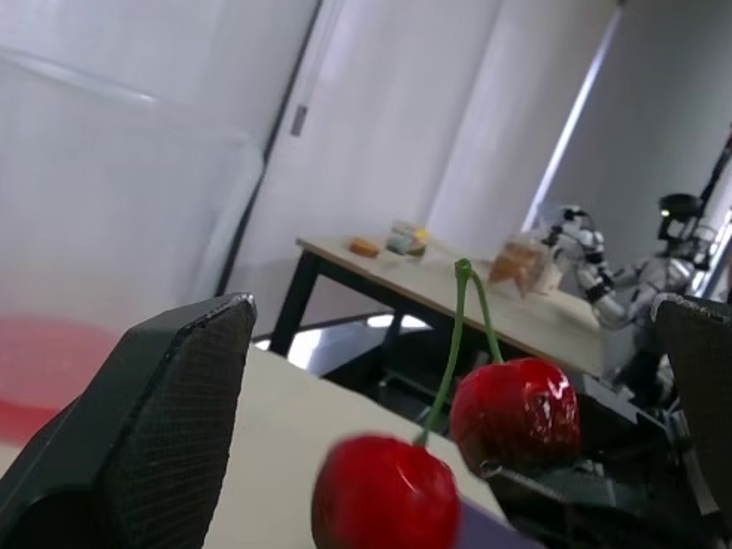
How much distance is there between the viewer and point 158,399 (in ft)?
0.22

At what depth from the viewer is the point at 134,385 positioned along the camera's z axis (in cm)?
6.7

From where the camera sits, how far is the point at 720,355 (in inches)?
3.09

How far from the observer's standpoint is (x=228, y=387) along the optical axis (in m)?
0.09

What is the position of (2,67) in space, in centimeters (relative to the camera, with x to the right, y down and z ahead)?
(-22.8, -13.0, 37.8)

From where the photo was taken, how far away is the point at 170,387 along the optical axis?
7.0 cm

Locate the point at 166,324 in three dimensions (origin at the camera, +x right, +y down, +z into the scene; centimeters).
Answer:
(-2.6, 0.7, 7.9)

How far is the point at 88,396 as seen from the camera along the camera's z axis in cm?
6.7

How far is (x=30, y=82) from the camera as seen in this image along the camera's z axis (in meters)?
0.38

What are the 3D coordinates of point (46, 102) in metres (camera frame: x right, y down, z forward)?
(-0.202, -0.109, 0.382)

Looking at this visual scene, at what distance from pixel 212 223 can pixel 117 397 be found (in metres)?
0.45

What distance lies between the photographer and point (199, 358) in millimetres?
78

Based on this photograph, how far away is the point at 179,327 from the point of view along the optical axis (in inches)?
3.04
